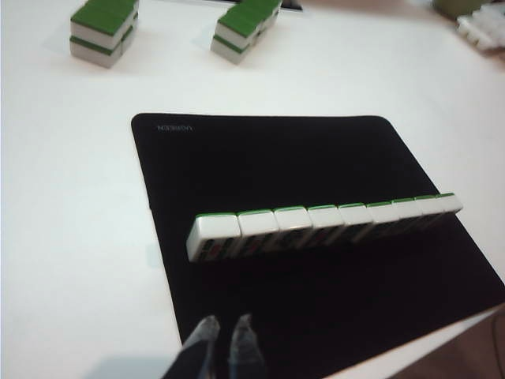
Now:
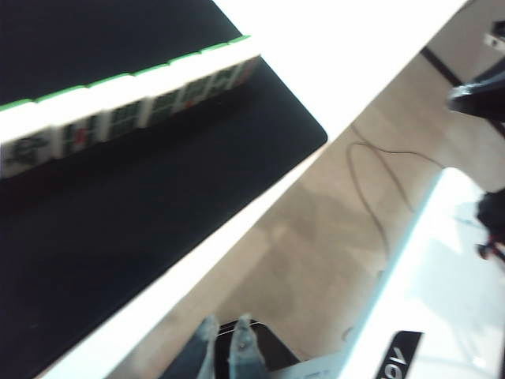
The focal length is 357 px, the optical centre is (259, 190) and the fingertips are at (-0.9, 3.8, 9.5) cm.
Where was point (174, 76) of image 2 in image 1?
[392, 212]
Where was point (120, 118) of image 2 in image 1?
[347, 232]
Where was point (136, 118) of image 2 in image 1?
[354, 235]
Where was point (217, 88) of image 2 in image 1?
[415, 227]
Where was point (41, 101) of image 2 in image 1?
[310, 210]
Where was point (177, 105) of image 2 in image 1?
[384, 232]
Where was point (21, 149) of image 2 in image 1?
[288, 236]
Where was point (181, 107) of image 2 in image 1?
[385, 235]
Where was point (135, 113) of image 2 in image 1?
[357, 231]
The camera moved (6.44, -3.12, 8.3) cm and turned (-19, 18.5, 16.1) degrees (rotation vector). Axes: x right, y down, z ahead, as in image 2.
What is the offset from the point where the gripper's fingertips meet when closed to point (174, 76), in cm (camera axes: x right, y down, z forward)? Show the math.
In image 1: (392, 212)
Lens distortion: small
Corrected for the turn = (392, 212) rotated by (19, -18.5, -16.1) degrees = (259, 72)
Disparity in x = 259 − 174 = 85 px
Pixels from centre = 259 − 259 = 0 px
Depth = (focal length × move right − pixels from centre × move ahead) ÷ disparity = (357 × 6.44 − 0 × 8.3) ÷ 85 = (2299.08 − 0) ÷ 85 = 2299.08 ÷ 85 = 27.0 cm
Right of the camera = (x − centre x) × depth ÷ focal length = (174 − 259) × 27.0 ÷ 357 = -6.4 cm
Down from the camera = (y − centre y) × depth ÷ focal length = (76 − 190) × 27.0 ÷ 357 = -8.6 cm
Offset = (right, down, depth) − fingertips = (-6.4, -8.6, 27.0) − (-0.9, 3.8, 9.5) = (-5.5, -12.4, 17.5) cm
Is that point where the fingertips would close? no
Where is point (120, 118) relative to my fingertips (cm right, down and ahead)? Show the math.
In image 1: (347, 232)
Lens distortion: small
Corrected for the turn = (347, 232) rotated by (19, -18.5, -16.1) degrees = (222, 103)
Disparity in x = 222 − 120 = 102 px
Pixels from centre = 222 − 259 = -37 px
Depth = (focal length × move right − pixels from centre × move ahead) ÷ disparity = (357 × 6.44 − (-37) × 8.3) ÷ 102 = (2299.08 − (-307.1)) ÷ 102 = 2606.18 ÷ 102 = 25.6 cm
Right of the camera = (x − centre x) × depth ÷ focal length = (120 − 259) × 25.6 ÷ 357 = -10.0 cm
Down from the camera = (y − centre y) × depth ÷ focal length = (118 − 190) × 25.6 ÷ 357 = -5.2 cm
Offset = (right, down, depth) − fingertips = (-10.0, -5.2, 25.6) − (-0.9, 3.8, 9.5) = (-9.1, -9.0, 16.1) cm
Is that point where the fingertips would close? no
